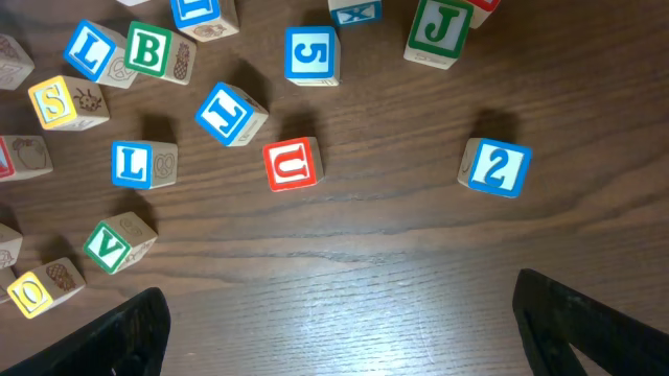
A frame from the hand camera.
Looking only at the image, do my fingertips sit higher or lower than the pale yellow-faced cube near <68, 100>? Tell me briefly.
In the image, the fingertips appear lower than the pale yellow-faced cube near <68, 100>.

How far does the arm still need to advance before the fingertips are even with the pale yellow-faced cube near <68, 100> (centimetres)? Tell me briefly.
Looks like 15.8 cm.

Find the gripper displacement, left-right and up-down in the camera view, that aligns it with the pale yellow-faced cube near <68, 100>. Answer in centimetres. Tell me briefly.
Slide 17.9 cm left and 3.0 cm up.

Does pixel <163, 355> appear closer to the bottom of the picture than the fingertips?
Yes.

